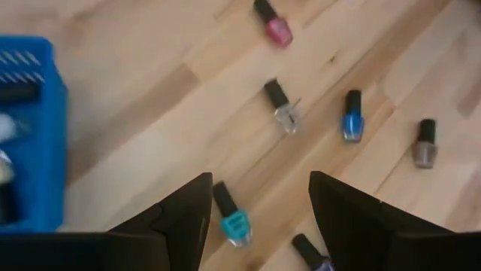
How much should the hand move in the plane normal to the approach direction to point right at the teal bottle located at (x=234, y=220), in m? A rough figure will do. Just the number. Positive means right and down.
(-0.02, 0.09)
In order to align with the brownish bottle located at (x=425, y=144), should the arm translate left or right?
right
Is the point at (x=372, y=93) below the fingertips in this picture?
no
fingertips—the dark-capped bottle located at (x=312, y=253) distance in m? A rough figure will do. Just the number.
0.17
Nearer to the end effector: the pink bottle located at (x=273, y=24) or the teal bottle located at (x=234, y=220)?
teal bottle
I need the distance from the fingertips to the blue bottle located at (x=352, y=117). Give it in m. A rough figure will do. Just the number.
0.20
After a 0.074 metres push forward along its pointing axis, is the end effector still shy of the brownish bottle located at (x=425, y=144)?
yes
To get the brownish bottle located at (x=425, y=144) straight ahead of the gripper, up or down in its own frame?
down
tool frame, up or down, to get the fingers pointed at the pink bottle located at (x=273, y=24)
up
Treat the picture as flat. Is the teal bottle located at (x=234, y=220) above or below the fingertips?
below
